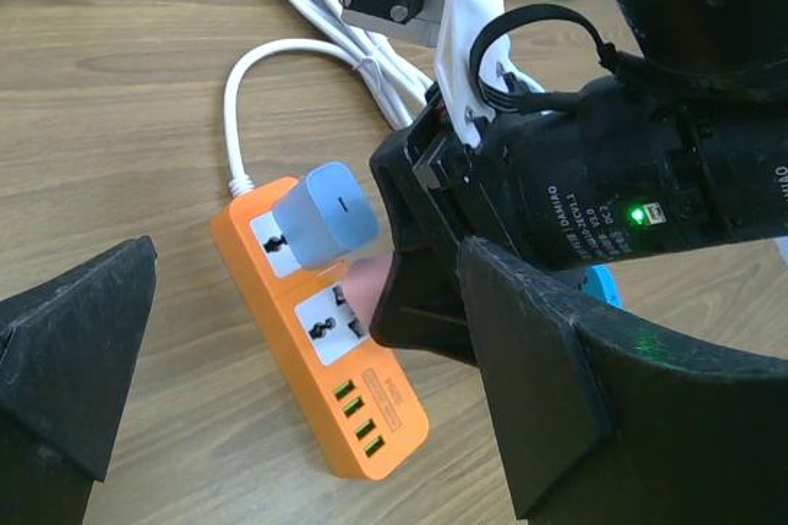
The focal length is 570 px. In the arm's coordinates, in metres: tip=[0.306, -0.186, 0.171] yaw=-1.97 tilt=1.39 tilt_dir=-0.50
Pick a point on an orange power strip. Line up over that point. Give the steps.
Orange power strip: pixel (352, 391)
Going straight down, the gripper lands at: (163, 351)
Offset right in the picture ≈ 0.090 m
Offset up in the picture ≈ -0.016 m
Picture right, in the arm's axes = (cos(yaw), sin(yaw)) = (cos(-1.97), sin(-1.97)) = (-0.389, -0.921)
Picture up, in the arm's axes = (-sin(yaw), cos(yaw)) = (0.921, -0.389)
Move = offset right × picture right + offset up × picture up = 0.090 × (-0.389, -0.921) + (-0.016) × (0.921, -0.389) = (-0.050, -0.077) m
New position = tip + move = (0.306, -0.186) + (-0.050, -0.077) = (0.256, -0.263) m
Length of the move = √((-0.050)² + (-0.077)²) = 0.092 m
Already lined up (within 0.02 m)? 0.092 ≥ 0.02, so no
